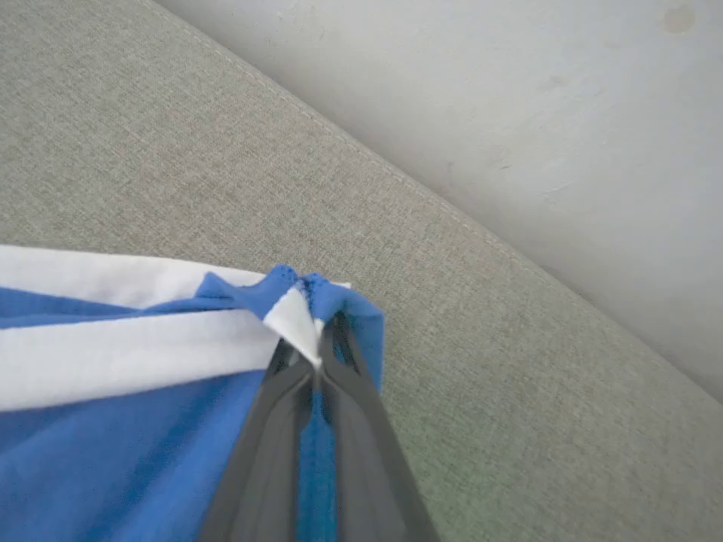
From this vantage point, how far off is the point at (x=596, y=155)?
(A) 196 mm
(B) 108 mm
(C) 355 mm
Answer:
(A)
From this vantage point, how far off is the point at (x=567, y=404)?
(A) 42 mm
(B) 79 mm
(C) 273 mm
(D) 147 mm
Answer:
(D)
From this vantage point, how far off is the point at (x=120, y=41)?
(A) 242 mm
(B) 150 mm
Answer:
(B)
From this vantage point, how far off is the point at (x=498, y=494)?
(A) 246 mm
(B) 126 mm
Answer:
(B)
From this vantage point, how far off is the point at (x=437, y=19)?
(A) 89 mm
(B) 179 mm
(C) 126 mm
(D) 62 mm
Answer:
(B)
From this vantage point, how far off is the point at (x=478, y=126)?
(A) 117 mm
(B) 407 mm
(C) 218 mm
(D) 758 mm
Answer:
(C)
